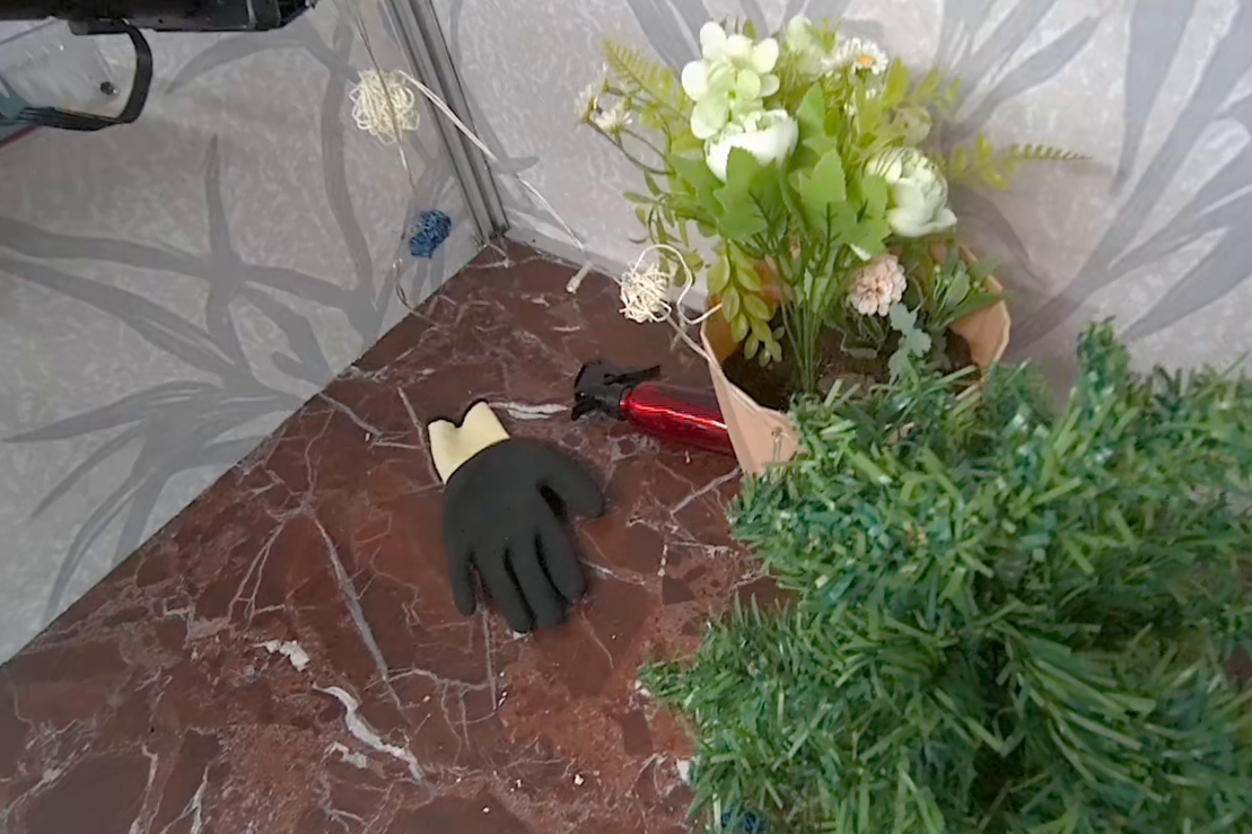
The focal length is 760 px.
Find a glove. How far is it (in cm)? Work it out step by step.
Location: (506, 480)
Endpoints: (443, 526), (604, 501)
Span in the image = √((604 - 443)² + (526 - 501)²) = 163 px
Physical span ≈ 13.3 cm
Depth = focal length · physical span / span in the image = 760 · 13.3 / 163 = 62.0 cm
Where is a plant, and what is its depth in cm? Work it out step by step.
Location: (777, 150)
Endpoints: (718, 304), (878, 46)
Span in the image = √((878 - 718)² + (304 - 46)²) = 304 px
Physical span ≈ 17.8 cm
Depth = focal length · physical span / span in the image = 760 · 17.8 / 304 = 44.5 cm
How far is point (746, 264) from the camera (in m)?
0.504
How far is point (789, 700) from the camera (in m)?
0.259
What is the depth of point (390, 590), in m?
0.636
